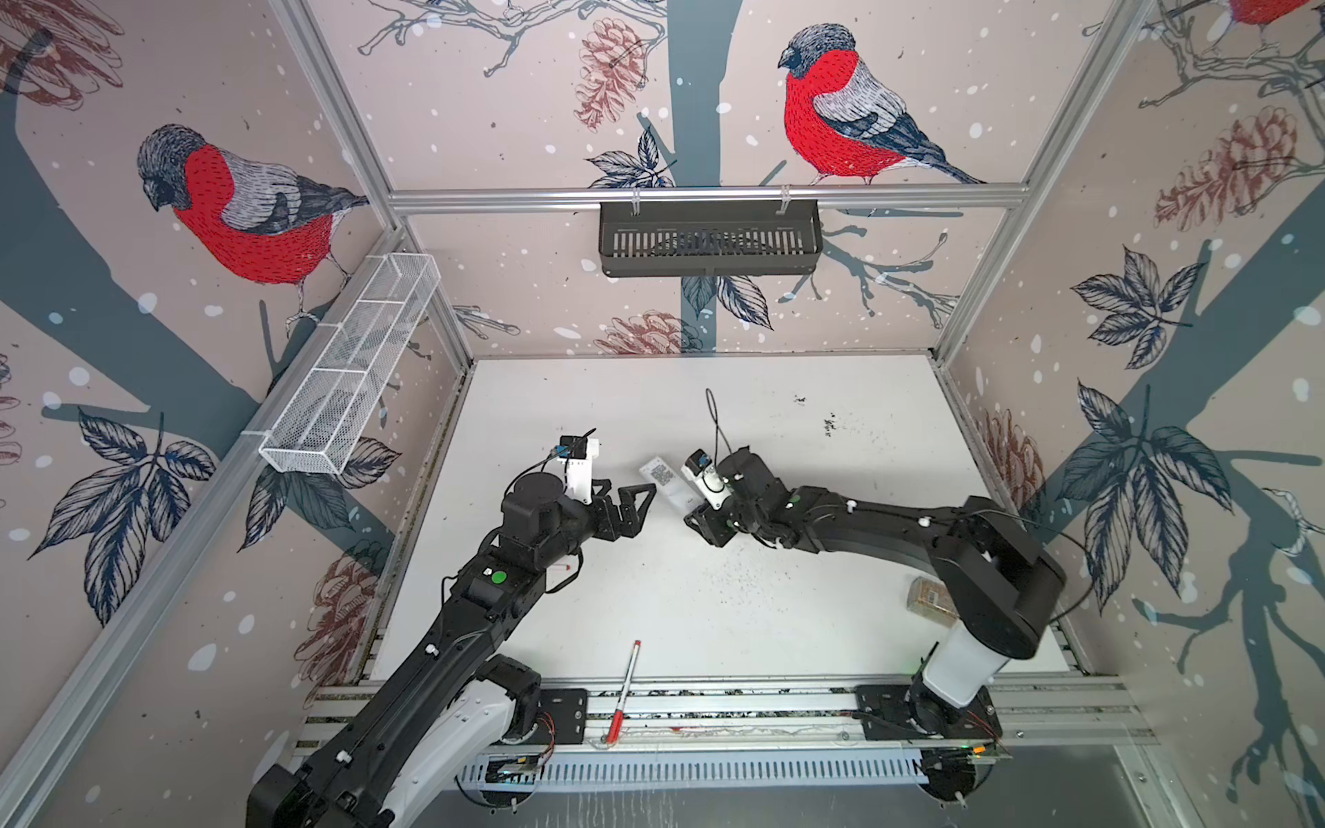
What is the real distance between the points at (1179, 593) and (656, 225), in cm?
97.9
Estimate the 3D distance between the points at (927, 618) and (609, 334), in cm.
89.5
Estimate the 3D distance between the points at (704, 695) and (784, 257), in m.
0.771
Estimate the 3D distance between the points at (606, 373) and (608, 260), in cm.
36.3
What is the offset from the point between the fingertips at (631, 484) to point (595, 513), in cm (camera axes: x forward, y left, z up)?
-9.1, 4.0, -2.4
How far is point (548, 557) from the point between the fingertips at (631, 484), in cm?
18.8
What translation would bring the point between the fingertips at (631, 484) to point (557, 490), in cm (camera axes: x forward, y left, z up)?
-17.9, 7.1, 2.4
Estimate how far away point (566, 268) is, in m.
1.117
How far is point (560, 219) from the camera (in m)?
1.029
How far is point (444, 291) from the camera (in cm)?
115.0
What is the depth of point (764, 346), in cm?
127.5
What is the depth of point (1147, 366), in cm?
70.5
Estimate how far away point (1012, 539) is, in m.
0.486
